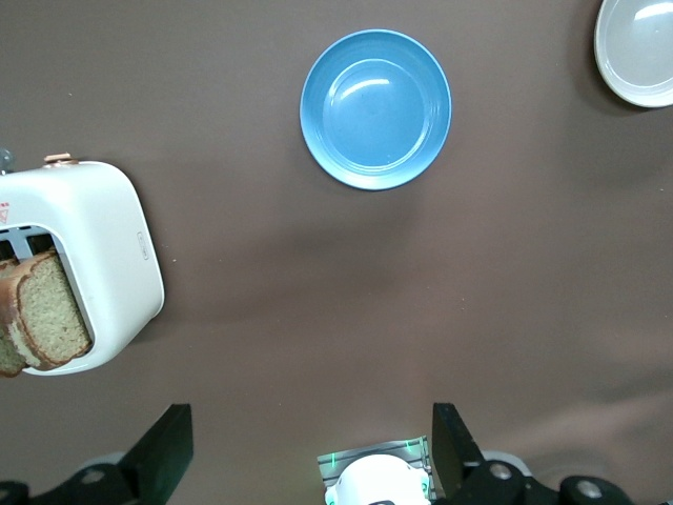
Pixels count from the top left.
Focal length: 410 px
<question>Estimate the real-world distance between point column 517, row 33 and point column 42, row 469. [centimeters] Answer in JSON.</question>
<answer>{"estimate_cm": 99.1}</answer>
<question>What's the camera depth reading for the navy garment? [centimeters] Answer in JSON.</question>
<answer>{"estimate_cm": null}</answer>
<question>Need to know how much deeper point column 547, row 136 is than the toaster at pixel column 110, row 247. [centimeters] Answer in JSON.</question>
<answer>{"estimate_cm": 11.8}</answer>
